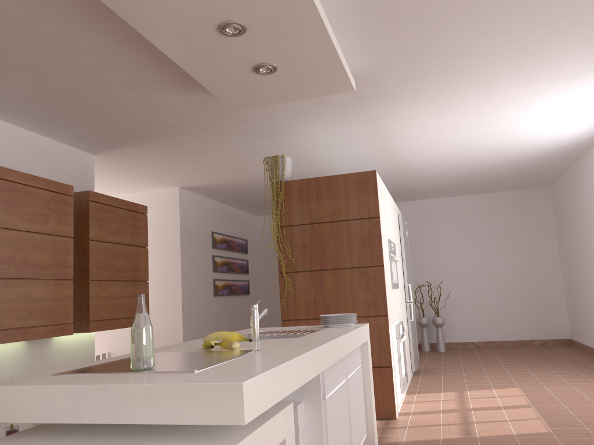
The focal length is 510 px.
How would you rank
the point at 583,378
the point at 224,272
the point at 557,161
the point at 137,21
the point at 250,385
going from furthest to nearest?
the point at 224,272, the point at 557,161, the point at 583,378, the point at 137,21, the point at 250,385

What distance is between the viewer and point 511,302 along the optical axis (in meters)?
8.22

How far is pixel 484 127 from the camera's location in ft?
16.3

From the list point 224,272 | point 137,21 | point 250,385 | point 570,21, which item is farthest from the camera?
point 224,272

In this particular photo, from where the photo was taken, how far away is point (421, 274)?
8.66m

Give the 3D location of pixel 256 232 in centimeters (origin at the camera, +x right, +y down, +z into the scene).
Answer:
(-74, 19, 943)

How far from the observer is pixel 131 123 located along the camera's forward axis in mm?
4268

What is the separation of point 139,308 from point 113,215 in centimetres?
334

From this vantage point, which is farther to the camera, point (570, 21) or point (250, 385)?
point (570, 21)

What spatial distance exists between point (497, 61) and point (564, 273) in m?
5.54

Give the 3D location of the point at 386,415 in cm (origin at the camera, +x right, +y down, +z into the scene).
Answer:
(70, 152, 403)

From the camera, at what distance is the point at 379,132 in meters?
4.91

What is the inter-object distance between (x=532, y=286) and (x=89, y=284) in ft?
22.1

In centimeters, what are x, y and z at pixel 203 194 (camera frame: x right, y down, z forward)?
(-132, -40, 728)

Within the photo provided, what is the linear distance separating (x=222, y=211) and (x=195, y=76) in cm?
496

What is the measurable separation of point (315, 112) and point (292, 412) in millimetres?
2996

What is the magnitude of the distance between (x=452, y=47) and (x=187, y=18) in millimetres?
1703

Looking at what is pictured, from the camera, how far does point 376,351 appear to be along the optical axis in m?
4.11

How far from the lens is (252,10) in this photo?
2.46 meters

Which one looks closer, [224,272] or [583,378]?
[583,378]

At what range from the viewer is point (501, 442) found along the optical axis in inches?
128

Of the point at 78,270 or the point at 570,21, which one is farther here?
the point at 78,270

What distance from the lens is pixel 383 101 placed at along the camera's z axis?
4.12 m
